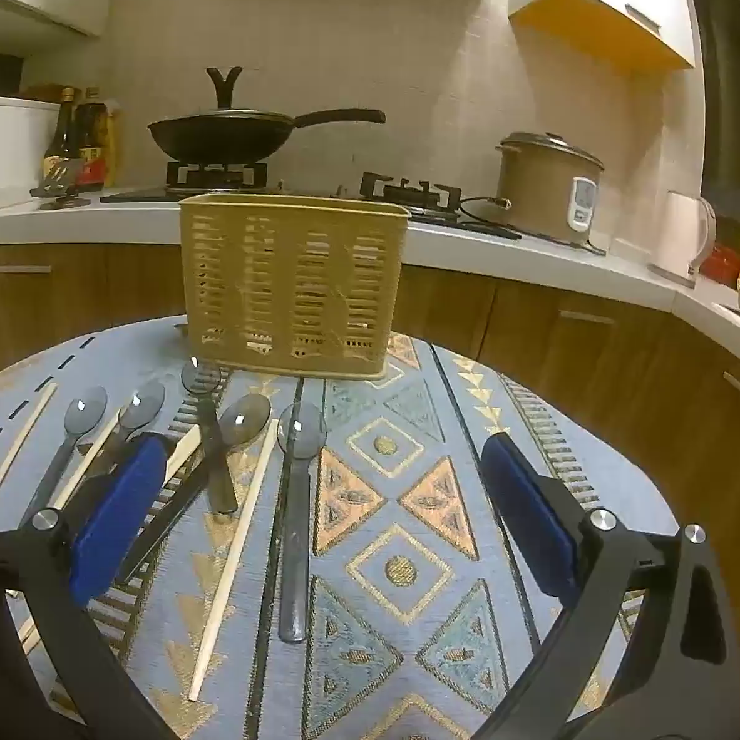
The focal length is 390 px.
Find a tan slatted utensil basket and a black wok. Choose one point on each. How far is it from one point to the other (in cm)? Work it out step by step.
Tan slatted utensil basket: at (289, 283), depth ≈ 30.1 cm
Black wok: at (220, 136), depth ≈ 62.7 cm
Gap in the image plane ≈ 36.5 cm
Depth gap = 62.7 − 30.1 = 32.6 cm
Distance = √(gap in the image plane² + depth gap²) = √(36.5² + 32.6²) = 48.9 cm
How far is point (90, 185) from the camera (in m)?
0.812
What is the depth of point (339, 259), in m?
0.291
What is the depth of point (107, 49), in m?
0.796
